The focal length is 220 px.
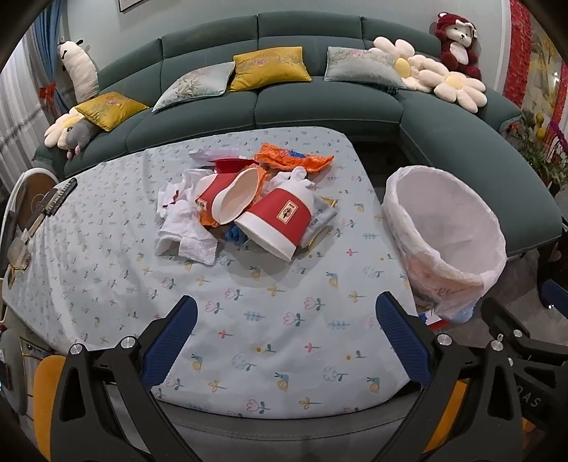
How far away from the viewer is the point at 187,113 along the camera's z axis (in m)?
0.85

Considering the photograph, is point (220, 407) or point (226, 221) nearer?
point (220, 407)

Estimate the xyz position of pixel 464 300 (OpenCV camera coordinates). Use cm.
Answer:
(26.5, 10.3, 23.0)

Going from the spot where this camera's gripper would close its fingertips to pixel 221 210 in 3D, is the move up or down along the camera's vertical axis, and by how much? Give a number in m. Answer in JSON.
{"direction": "up", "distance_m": 0.060}

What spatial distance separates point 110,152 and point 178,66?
0.77 meters

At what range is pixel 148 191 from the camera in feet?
1.33

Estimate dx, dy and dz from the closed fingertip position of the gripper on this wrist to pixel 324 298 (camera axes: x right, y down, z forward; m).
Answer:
(0.047, 0.045, 0.116)

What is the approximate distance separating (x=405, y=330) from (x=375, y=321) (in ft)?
0.54

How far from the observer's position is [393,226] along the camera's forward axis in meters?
0.29

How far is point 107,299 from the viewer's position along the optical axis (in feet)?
0.82

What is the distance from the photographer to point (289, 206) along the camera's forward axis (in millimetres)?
263

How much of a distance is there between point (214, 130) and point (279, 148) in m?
0.60

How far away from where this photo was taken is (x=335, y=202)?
1.071 feet

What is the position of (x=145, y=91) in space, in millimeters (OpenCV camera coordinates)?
(-1010, -1012, 1102)

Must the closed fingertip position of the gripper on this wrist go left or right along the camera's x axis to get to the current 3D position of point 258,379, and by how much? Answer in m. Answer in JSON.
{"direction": "left", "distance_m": 0.027}

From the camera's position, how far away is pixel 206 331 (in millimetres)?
226

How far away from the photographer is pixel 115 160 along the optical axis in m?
0.55

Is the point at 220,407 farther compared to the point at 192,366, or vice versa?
the point at 192,366

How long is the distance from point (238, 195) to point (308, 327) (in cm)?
18.6

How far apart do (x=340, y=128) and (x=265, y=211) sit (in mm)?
831

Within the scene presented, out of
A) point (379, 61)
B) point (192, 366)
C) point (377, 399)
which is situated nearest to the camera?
point (377, 399)

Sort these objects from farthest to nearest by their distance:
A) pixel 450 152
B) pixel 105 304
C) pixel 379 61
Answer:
pixel 379 61 → pixel 450 152 → pixel 105 304

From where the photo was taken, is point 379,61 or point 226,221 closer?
point 226,221

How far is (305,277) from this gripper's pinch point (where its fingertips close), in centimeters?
13.9

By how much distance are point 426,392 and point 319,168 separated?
36.2cm

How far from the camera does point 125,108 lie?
3.221 ft

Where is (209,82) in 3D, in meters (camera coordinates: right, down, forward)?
(-0.386, -0.765, 0.894)
